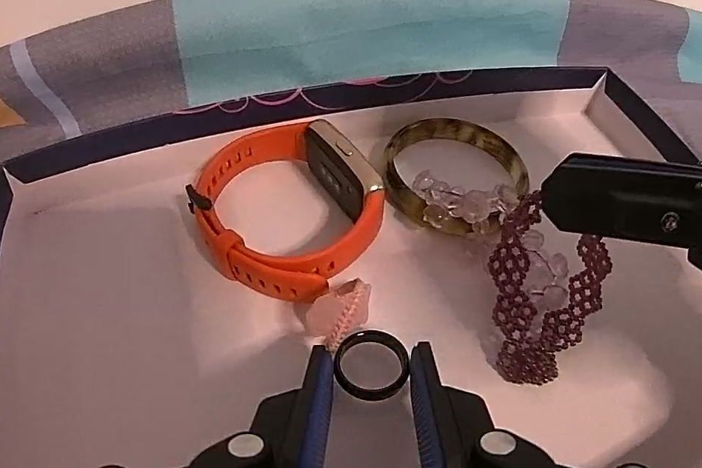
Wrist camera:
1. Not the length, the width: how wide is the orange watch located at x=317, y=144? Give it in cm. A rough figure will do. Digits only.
6
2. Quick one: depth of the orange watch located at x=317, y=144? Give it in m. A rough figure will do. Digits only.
0.16
